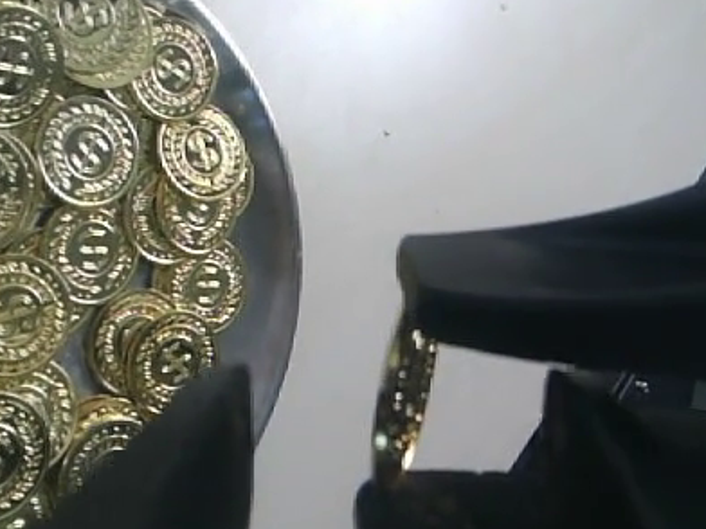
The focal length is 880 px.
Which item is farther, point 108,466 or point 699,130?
point 699,130

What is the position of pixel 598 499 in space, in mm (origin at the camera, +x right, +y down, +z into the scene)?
(25, 24, 93)

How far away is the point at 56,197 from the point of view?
0.875 feet

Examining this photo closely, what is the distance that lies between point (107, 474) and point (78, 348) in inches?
7.82

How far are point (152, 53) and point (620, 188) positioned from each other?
41.2 centimetres

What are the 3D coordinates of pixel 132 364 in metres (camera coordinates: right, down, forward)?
(-0.069, 0.031, 0.287)

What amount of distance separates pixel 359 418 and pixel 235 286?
0.097m

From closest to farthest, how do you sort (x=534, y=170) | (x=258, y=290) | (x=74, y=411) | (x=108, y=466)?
(x=108, y=466)
(x=74, y=411)
(x=258, y=290)
(x=534, y=170)

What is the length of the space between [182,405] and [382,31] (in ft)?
1.044

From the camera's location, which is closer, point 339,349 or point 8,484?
point 8,484

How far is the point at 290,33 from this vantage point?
1.145 feet

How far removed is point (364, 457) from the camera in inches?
15.23

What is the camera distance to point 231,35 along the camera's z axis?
1.065 feet

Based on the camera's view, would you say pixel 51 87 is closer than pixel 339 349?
Yes

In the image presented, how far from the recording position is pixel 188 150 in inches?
11.67

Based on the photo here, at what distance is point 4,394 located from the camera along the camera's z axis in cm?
25.4

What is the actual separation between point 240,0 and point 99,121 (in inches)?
3.31

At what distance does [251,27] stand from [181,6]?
47 mm

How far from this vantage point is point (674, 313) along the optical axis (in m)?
0.114

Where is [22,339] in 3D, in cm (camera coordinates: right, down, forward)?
(-9.3, 2.1, 25.9)

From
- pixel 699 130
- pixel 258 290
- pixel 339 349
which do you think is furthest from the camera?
pixel 699 130

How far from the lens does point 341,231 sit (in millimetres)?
373

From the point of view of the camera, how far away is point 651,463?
3.61 inches
